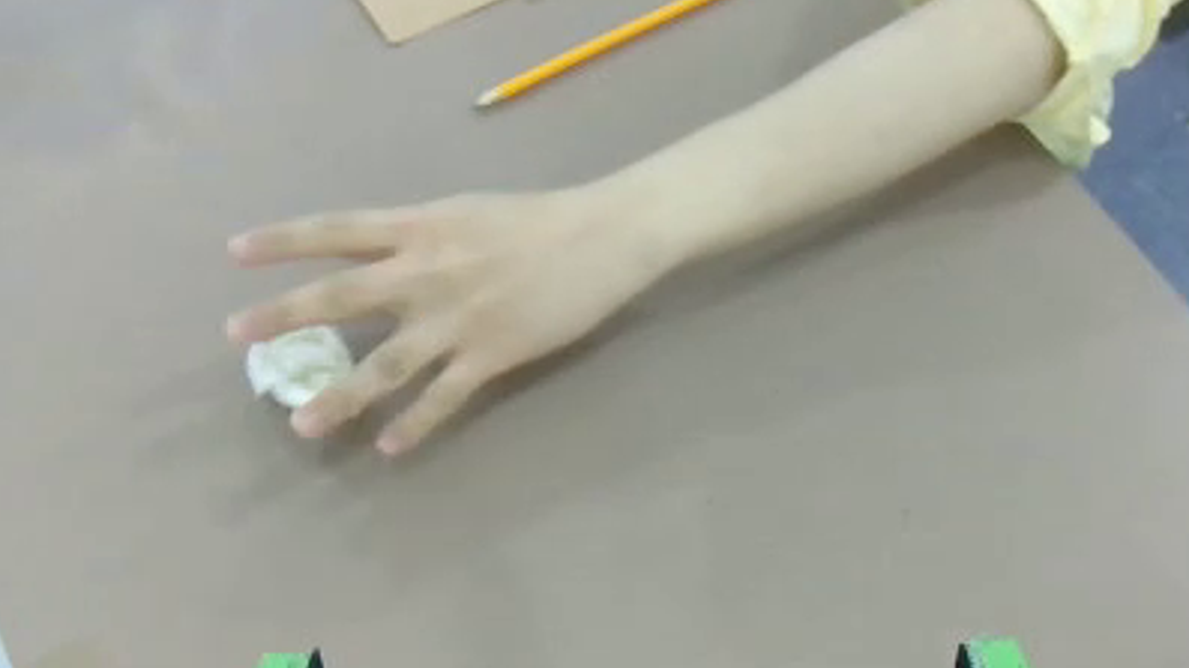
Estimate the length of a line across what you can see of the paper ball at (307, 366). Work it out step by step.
Physical size ≈ 5.0 cm
Endpoints: (248, 384), (352, 353)
Apparent size = √((352 − 248)² + (384 − 353)²) = 109 px
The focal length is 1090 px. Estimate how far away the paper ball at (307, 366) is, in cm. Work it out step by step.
Distance = focal length × physical size ÷ apparent size = 1090 × 5.0 ÷ 109 = 50.0 cm
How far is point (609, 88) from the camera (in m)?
0.578
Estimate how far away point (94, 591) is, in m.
0.445
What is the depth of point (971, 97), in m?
0.482
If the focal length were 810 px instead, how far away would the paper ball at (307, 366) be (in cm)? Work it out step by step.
Distance = focal length × physical size ÷ apparent size = 810 × 5.0 ÷ 109 = 37.2 cm
